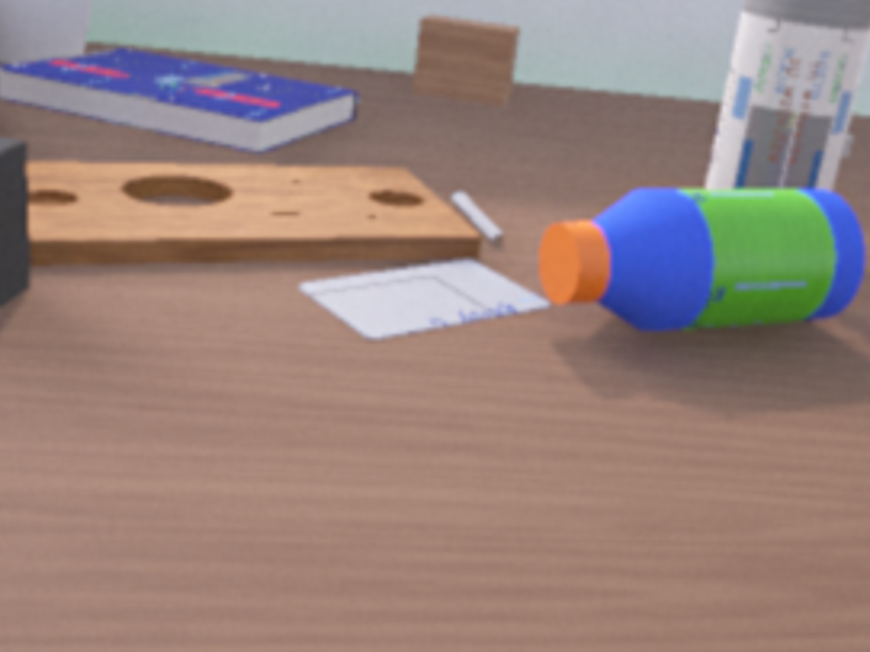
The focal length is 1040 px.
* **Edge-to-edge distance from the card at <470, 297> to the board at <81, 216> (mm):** 5
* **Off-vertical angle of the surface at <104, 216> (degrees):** 90
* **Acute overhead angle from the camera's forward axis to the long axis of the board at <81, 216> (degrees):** 68
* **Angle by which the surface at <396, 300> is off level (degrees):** 0
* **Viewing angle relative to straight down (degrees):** 67
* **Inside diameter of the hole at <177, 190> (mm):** 50
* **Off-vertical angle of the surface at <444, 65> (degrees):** 0
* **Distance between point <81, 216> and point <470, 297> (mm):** 160
